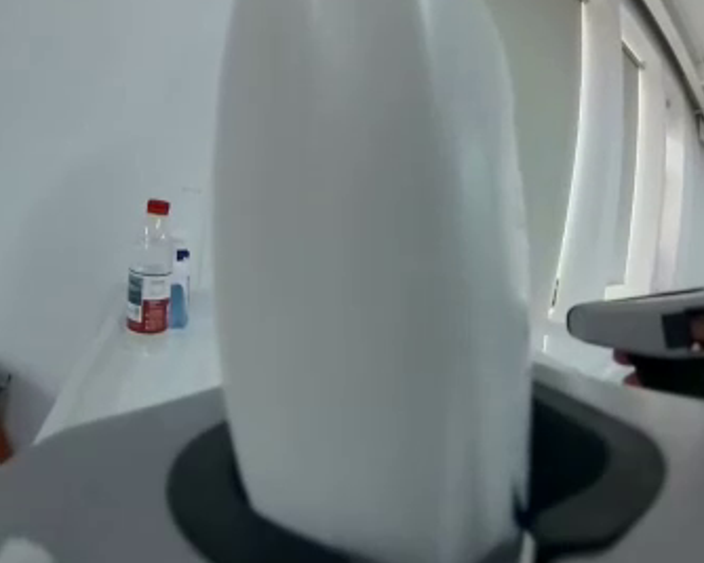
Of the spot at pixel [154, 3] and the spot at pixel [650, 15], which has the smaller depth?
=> spot at pixel [154, 3]
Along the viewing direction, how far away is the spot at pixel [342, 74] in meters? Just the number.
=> 0.046
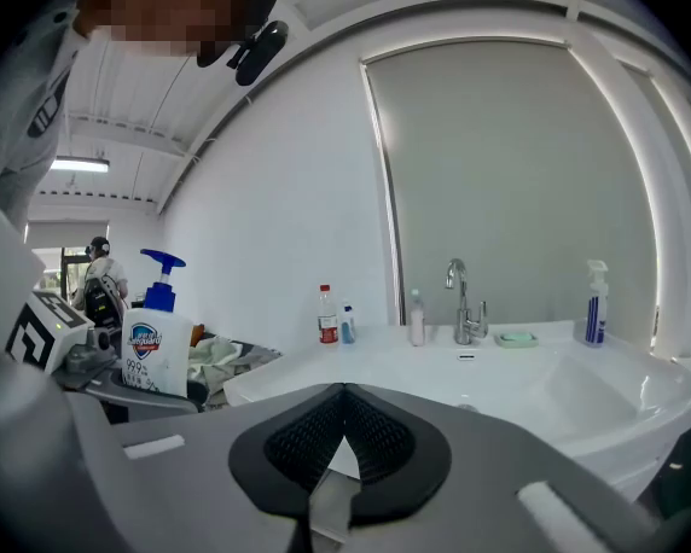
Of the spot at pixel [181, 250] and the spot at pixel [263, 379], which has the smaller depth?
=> spot at pixel [263, 379]
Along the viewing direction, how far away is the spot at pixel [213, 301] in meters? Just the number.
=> 1.333
